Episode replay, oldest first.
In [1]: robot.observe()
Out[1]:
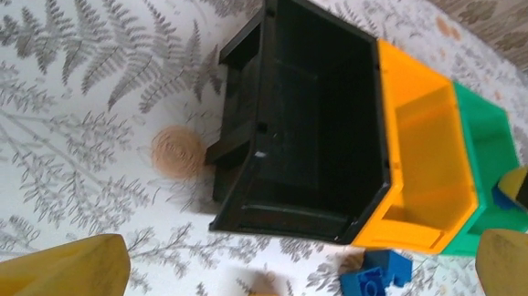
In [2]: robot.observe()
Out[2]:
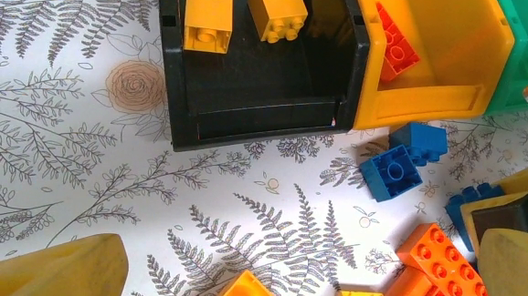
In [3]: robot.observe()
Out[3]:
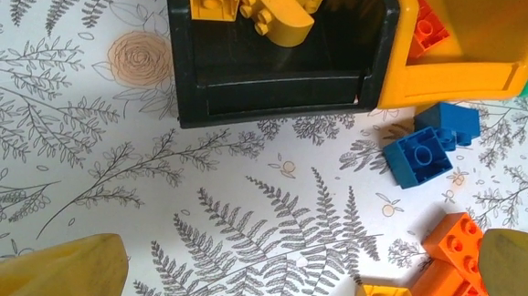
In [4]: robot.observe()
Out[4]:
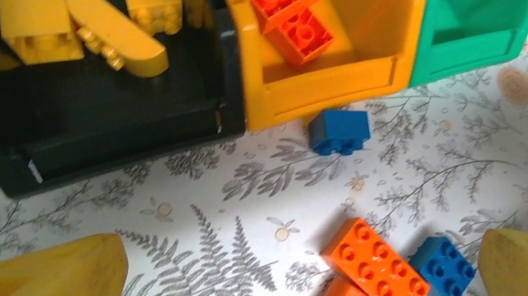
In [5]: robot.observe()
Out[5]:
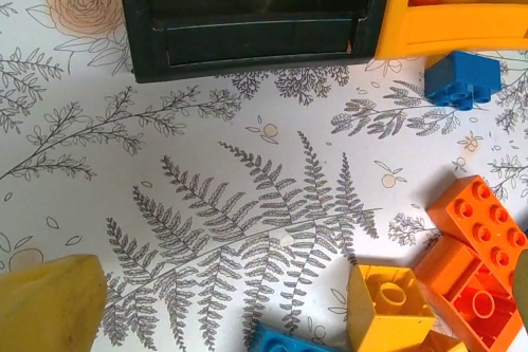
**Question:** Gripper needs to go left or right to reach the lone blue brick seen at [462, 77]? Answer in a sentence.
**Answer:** Aligning the TCP with the lone blue brick seen at [462, 77] requires a shift to the right.

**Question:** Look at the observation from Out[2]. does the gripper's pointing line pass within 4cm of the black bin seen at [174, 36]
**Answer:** nope

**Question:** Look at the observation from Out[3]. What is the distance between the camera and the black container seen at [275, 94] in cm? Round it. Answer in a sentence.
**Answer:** The black container seen at [275, 94] appears at a camera distance of 20cm.

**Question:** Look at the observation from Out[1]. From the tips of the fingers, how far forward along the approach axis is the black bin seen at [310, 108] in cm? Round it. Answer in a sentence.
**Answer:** The along-axis distance from the fingertips to the black bin seen at [310, 108] works out to 25cm.

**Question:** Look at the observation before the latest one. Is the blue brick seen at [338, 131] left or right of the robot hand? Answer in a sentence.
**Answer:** Measured against the claw, the blue brick seen at [338, 131] lies right.

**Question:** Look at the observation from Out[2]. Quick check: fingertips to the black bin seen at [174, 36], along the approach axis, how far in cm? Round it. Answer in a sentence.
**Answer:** The forward distance from the fingertips along the approach axis to the black bin seen at [174, 36] is 11cm.

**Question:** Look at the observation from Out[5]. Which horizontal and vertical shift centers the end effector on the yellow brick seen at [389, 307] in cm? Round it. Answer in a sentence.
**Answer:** Getting the TCP in line with the yellow brick seen at [389, 307] takes 4cm to the right and 9cm down.

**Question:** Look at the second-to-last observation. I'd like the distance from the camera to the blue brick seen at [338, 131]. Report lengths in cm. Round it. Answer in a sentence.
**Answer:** Looking through the camera, the blue brick seen at [338, 131] is about 23cm away.

